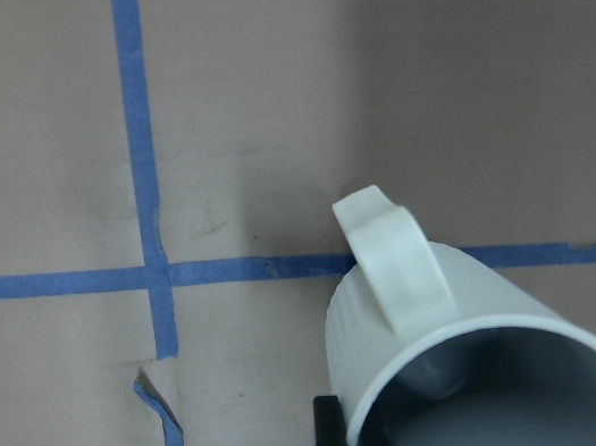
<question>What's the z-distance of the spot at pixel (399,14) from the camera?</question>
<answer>21.5 cm</answer>
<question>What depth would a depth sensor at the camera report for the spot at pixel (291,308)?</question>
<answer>23.5 cm</answer>
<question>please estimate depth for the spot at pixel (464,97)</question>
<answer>22.1 cm</answer>
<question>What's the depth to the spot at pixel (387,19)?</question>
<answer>21.6 cm</answer>
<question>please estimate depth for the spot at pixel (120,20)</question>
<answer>21.5 cm</answer>
